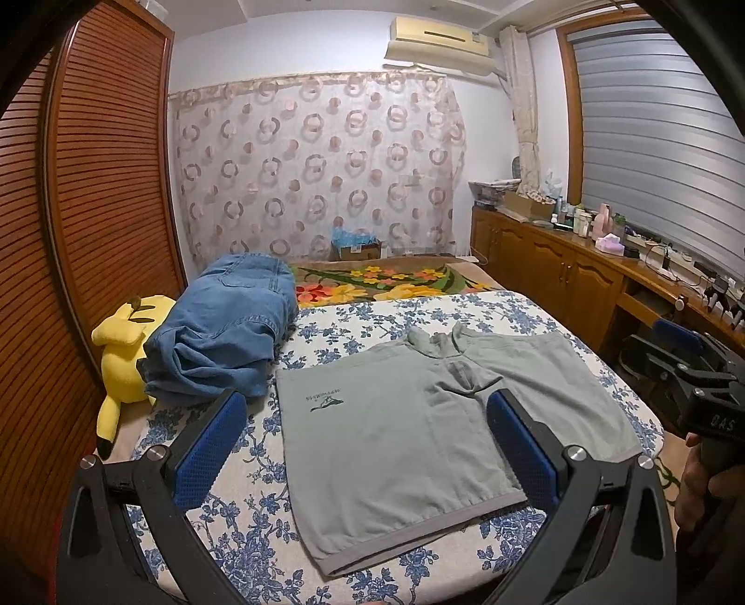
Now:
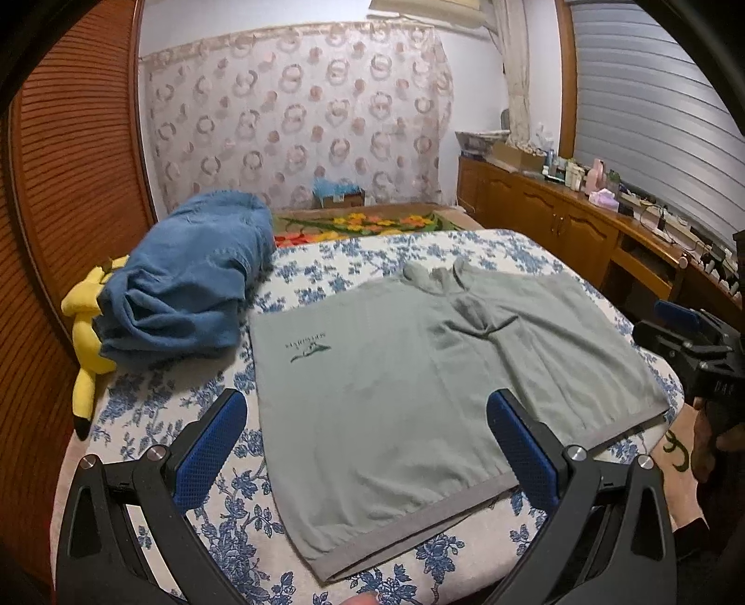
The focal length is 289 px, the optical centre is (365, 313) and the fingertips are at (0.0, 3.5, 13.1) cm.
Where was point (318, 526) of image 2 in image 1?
[326, 535]
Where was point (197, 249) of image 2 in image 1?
[233, 313]
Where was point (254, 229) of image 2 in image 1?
[281, 297]
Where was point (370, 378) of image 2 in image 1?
[375, 426]
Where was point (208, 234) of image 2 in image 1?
[242, 300]
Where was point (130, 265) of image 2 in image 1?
[174, 320]
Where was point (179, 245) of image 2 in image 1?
[217, 306]
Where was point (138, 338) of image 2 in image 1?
[183, 384]
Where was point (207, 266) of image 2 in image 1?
[244, 331]
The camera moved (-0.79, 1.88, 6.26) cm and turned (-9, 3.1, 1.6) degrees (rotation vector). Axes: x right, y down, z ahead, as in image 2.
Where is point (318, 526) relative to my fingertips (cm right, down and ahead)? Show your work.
Same point in image 1: (326, 535)
Lens distortion: too large to triangulate
Depth by eye ~ 13.7 cm
Right of the camera ~ -2.8 cm
Down from the camera ~ 12.9 cm
From the fingertips = (right, down, depth) - fingertips = (-2.8, 12.9, 13.7) - (0.0, 3.5, 13.1) = (-2.8, 9.4, 0.6) cm
Would the fingertips close on that exact spot? no
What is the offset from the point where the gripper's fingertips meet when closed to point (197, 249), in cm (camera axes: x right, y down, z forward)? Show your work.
Same point in image 1: (233, 313)
Lens distortion: too large to triangulate
Depth by eye ~ 25.2 cm
Right of the camera ~ -17.0 cm
Down from the camera ~ -6.4 cm
From the fingertips = (right, down, depth) - fingertips = (-17.0, -6.4, 25.2) - (0.0, 3.5, 13.1) = (-17.0, -9.9, 12.1) cm
Would the fingertips close on that exact spot? no
